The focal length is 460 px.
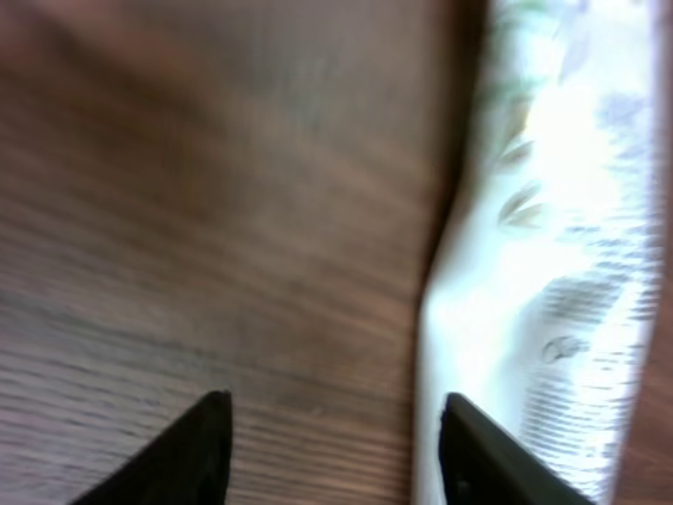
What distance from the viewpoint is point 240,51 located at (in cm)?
10.7

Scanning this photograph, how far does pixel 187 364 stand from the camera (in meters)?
0.12

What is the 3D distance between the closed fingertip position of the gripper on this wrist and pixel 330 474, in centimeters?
6.3

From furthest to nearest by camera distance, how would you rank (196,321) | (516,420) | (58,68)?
(516,420) > (196,321) > (58,68)

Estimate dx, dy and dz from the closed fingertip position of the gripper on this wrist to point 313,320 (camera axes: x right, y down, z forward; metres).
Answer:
(-0.006, -0.015, 0.036)

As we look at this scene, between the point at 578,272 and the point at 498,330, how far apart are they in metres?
0.03

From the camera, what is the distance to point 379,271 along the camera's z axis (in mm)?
133

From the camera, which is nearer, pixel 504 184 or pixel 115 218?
pixel 115 218

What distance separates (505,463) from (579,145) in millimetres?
103

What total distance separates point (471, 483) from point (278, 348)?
0.224 ft

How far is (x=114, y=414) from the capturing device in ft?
0.39

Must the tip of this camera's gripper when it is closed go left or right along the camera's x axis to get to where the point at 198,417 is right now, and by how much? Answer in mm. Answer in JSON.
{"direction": "left", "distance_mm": 24}

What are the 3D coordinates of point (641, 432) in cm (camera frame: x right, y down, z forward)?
(12.9, 7.6, 19.2)

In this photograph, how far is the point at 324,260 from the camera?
0.13 meters

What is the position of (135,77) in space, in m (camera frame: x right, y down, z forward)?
(-0.045, -0.039, 0.102)

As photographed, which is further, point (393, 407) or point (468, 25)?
point (393, 407)

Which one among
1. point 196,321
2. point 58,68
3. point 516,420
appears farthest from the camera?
point 516,420

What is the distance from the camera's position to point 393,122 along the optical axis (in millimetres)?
123

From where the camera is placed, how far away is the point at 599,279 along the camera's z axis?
137 millimetres

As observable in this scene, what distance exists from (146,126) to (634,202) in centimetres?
14.0

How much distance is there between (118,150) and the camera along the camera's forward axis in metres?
0.10

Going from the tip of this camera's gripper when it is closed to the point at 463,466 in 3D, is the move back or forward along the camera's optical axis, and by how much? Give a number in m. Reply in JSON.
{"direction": "back", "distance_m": 0.018}

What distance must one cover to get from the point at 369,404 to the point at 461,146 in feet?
0.28

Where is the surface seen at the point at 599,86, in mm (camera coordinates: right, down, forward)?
(77, -49, 132)

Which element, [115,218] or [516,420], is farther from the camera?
[516,420]

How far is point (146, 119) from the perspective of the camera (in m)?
0.10

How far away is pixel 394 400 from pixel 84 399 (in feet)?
0.29
